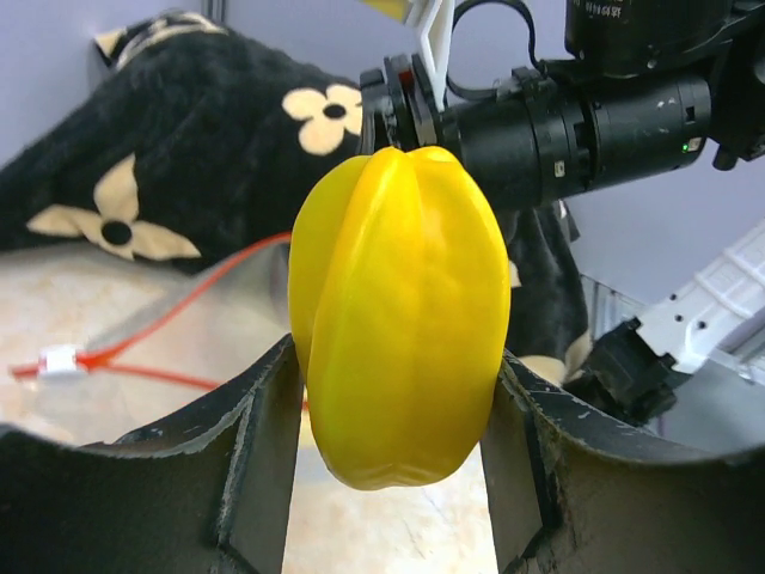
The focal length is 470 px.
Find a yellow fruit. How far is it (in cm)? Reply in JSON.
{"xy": [399, 269], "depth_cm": 10.2}
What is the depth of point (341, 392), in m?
0.11
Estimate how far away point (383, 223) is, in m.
0.10
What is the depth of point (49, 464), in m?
0.04
